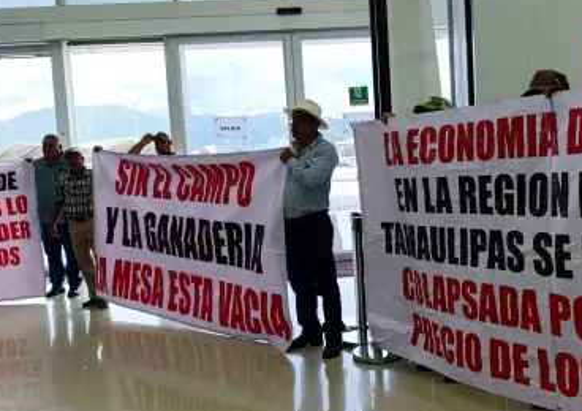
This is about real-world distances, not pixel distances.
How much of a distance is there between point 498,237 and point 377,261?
1.05 meters

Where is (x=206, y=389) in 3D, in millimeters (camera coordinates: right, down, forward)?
(-470, 1040, 3855)

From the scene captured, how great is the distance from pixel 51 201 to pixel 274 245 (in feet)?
11.7

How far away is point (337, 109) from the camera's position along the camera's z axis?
8.92m

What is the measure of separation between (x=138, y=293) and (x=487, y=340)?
306cm

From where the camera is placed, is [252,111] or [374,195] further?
[252,111]

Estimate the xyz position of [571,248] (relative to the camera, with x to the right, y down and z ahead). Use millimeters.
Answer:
(1179, 183, 2701)

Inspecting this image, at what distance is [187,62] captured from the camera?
896cm

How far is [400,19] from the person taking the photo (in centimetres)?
519

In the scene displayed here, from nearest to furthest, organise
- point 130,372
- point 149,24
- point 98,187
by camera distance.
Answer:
point 130,372 → point 98,187 → point 149,24

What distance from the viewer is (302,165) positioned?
4.16m

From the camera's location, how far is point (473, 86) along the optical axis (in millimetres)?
4958

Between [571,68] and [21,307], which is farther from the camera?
[21,307]

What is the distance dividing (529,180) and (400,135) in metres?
0.94

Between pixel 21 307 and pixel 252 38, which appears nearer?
pixel 21 307

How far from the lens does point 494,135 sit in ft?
10.1

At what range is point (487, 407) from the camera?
3.24 m

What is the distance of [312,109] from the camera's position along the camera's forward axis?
422cm

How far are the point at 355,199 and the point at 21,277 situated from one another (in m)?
4.45

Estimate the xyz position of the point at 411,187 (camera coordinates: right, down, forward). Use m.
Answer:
(0.66, -0.10, 3.61)

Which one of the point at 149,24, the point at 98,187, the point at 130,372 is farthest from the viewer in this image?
the point at 149,24

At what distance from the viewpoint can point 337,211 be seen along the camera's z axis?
9337mm

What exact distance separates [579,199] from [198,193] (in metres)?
2.86
